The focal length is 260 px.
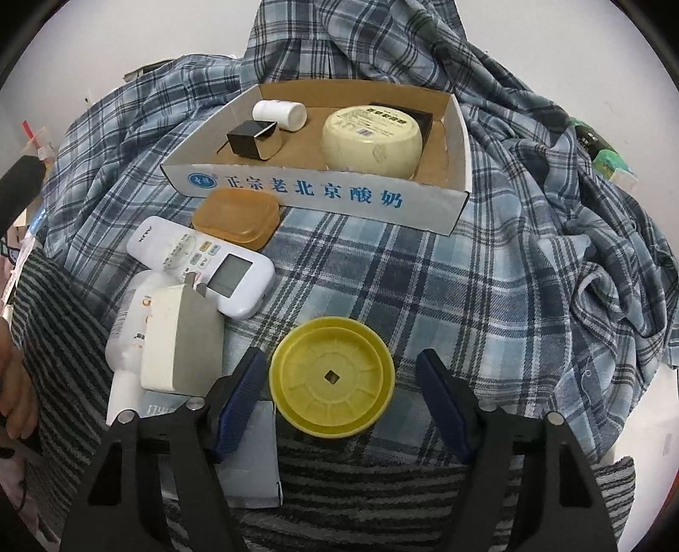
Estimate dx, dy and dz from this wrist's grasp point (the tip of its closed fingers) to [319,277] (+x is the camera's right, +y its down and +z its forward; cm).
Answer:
(-1.2, -4.0, 2.3)

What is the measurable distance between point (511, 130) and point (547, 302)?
0.197 meters

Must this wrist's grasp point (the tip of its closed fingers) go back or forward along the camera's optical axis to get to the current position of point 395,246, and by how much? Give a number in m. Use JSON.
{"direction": "forward", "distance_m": 0.031}

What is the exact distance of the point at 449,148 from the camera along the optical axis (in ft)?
0.649

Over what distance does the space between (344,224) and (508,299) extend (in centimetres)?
11.7

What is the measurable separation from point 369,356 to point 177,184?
0.213m

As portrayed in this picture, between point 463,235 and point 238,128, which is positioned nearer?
point 463,235

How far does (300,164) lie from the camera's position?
0.687 ft

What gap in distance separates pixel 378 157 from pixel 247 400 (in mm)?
147

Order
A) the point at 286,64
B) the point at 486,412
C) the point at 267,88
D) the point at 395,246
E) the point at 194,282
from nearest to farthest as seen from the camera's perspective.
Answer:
1. the point at 486,412
2. the point at 194,282
3. the point at 395,246
4. the point at 286,64
5. the point at 267,88

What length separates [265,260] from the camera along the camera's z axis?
14.2cm

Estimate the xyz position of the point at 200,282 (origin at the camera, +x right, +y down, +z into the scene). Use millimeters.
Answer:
(-80, -1, 137)

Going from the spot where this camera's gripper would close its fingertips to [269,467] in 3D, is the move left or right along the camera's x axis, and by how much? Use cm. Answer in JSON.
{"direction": "left", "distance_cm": 2.6}

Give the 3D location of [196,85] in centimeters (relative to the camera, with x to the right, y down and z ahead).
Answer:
(-21.5, -30.0, 26.4)

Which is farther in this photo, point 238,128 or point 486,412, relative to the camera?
point 238,128

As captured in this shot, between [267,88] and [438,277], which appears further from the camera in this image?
[267,88]

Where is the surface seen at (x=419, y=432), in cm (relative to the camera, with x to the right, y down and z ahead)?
(3.9, 7.1, 10.6)

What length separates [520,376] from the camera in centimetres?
10.6

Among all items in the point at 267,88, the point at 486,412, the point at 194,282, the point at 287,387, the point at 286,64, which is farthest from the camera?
the point at 267,88

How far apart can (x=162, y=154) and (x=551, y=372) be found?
40.8 cm

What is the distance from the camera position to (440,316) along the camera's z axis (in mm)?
135

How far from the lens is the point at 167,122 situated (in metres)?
0.257

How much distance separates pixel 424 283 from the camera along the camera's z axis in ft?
0.479

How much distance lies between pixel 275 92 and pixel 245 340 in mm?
299

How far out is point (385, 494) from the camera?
73mm

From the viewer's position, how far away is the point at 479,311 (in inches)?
5.32

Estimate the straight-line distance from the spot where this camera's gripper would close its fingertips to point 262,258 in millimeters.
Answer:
68
